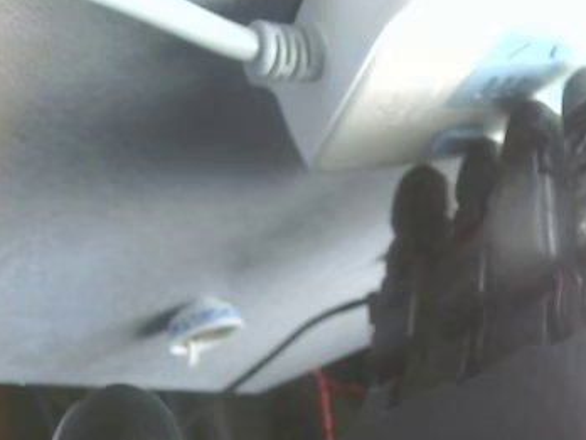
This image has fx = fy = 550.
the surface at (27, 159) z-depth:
173 mm.
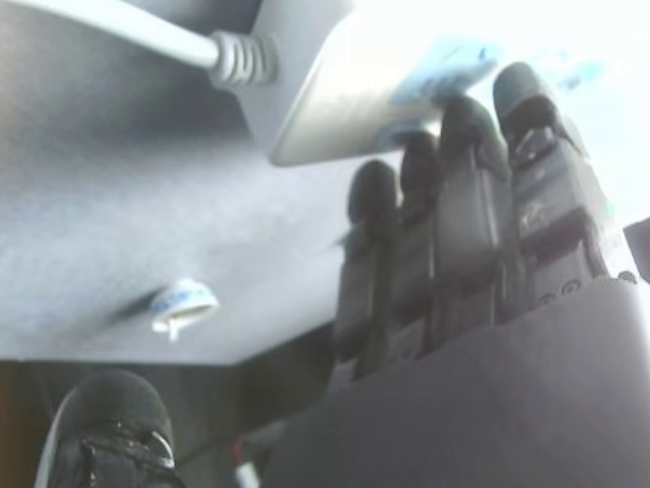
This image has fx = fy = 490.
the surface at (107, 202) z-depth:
207 mm.
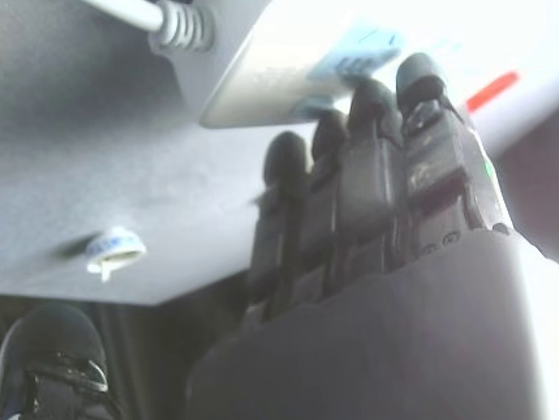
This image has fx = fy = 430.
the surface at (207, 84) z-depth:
136 mm.
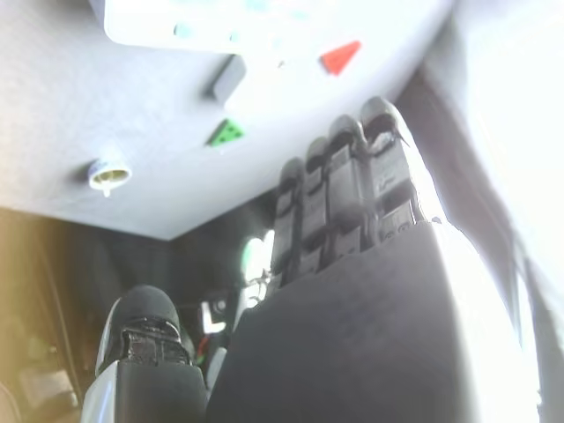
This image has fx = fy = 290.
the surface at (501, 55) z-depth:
413 mm.
